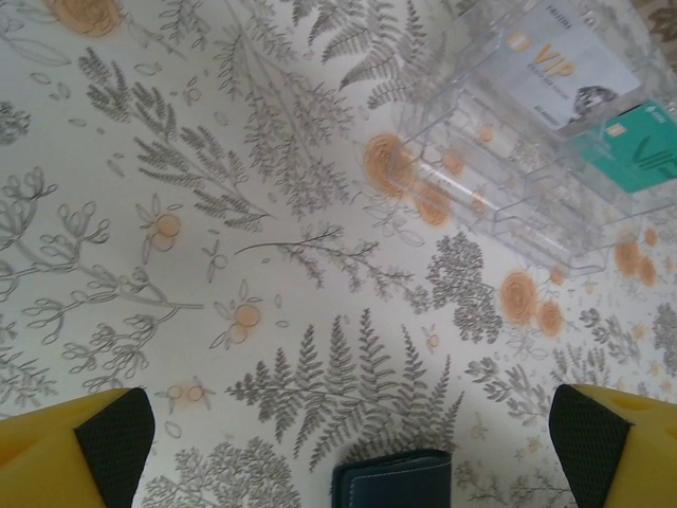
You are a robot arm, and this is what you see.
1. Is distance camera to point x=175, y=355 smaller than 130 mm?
No.
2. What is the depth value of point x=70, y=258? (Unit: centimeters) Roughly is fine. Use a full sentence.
Measured from the camera, point x=70, y=258 is 17 cm away.
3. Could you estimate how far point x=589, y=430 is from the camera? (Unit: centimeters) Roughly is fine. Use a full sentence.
The z-distance from the camera to point x=589, y=430 is 8 cm.
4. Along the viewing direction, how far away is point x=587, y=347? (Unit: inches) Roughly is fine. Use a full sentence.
The distance from the camera to point x=587, y=347 is 14 in.
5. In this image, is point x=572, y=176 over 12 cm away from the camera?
Yes.
